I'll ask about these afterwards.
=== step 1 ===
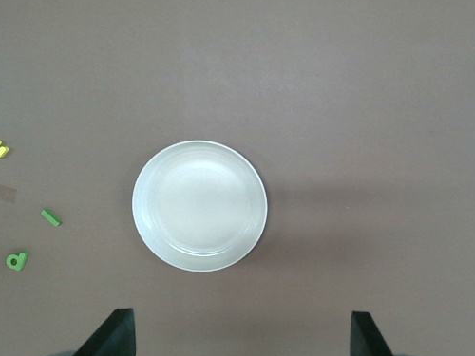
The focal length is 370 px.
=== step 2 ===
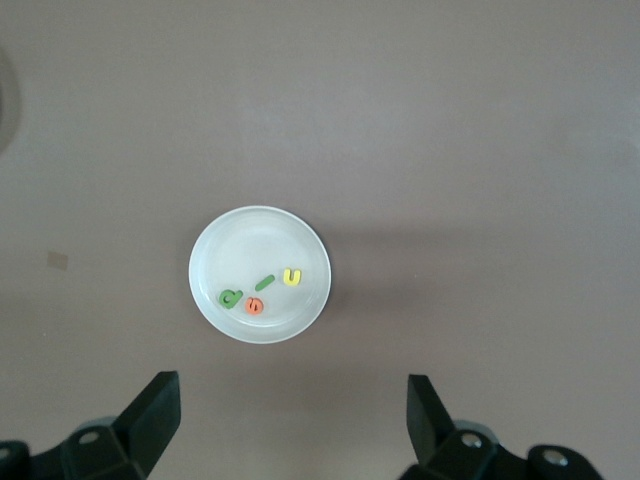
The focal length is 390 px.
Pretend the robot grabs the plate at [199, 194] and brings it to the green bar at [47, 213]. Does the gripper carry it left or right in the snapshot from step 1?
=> left
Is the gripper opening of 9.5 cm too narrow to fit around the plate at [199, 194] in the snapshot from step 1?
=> yes
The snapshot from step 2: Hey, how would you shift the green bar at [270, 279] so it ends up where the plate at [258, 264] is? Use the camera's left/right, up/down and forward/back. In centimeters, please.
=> left: 2 cm, up: 2 cm, back: 0 cm
